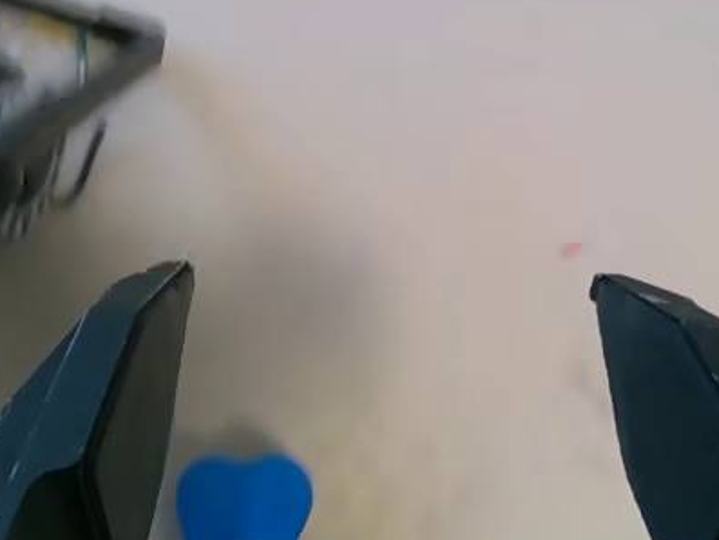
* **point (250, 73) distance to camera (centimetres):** 19.2
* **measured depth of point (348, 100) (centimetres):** 19.8
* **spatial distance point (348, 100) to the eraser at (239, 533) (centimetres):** 11.6
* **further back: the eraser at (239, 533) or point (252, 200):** point (252, 200)
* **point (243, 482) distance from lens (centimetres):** 15.5
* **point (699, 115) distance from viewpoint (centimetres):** 21.3
